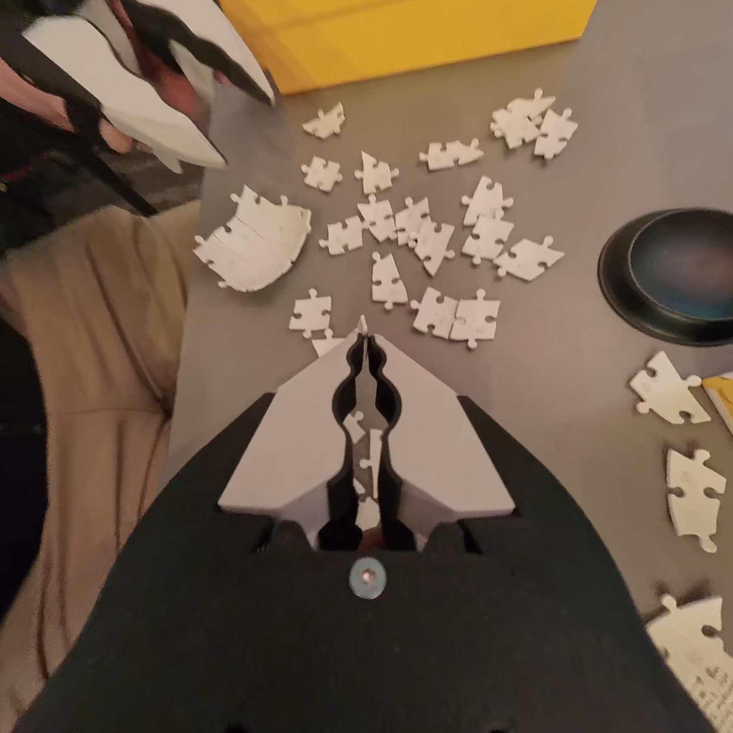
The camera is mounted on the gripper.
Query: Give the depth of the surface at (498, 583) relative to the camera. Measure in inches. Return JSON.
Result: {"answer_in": 1.9}
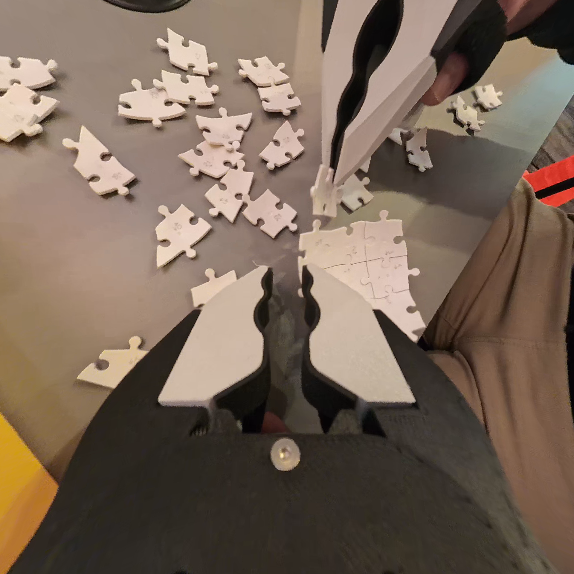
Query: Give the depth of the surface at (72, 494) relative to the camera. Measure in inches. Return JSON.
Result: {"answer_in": 1.8}
